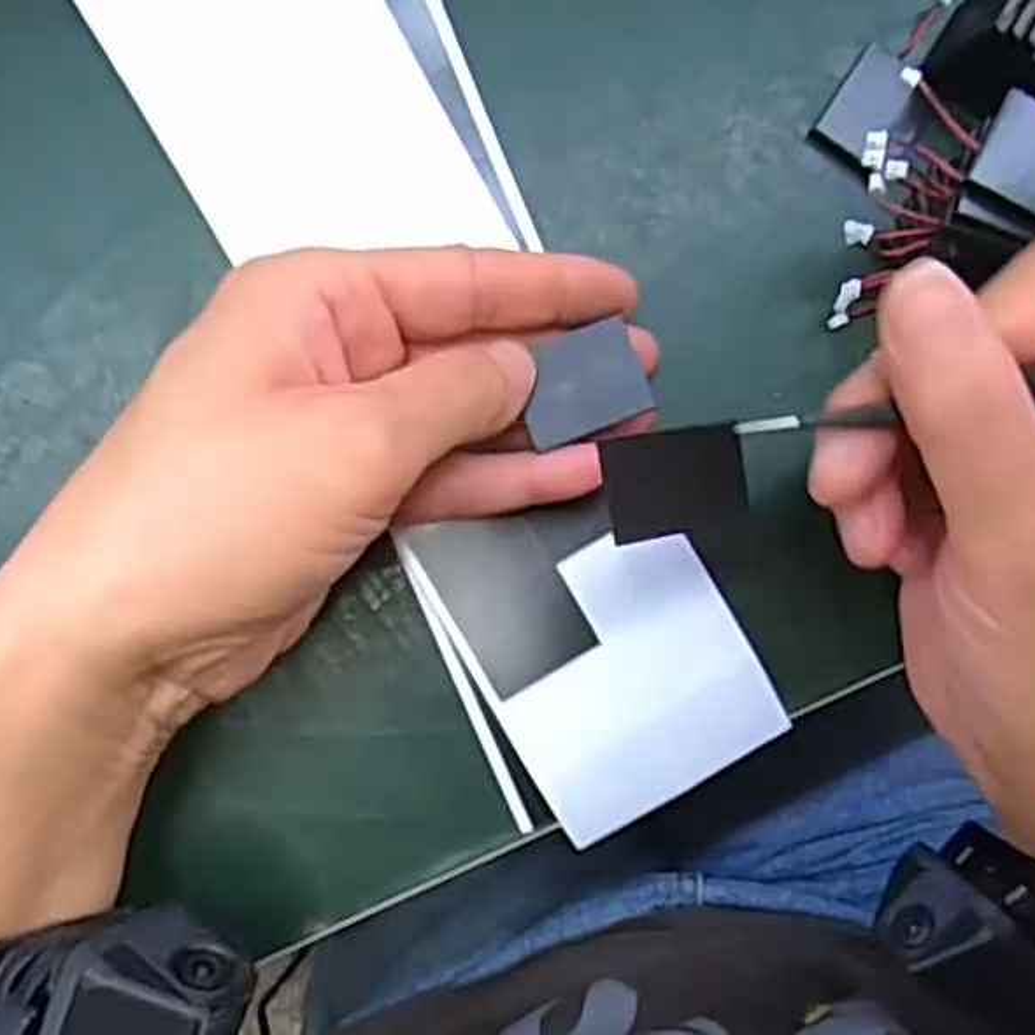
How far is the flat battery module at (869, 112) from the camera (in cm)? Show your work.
Opposite edges: (904, 62), (840, 158)
Real size ≈ 3.2 cm
Size in pixels = √((904 − 840)² + (158 − 62)²) = 115 px
Focal length ≈ 1030 px
Depth = focal length × real size / size in pixels = 1030 × 3.2 / 115 = 28.7 cm
